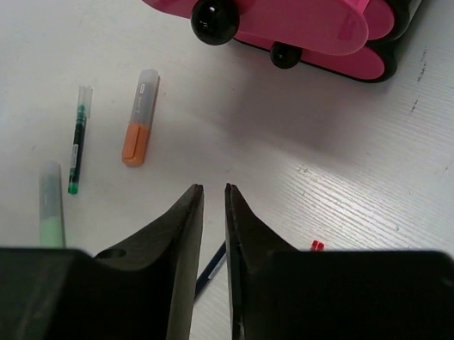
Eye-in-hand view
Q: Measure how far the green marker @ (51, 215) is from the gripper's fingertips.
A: About 0.290 m
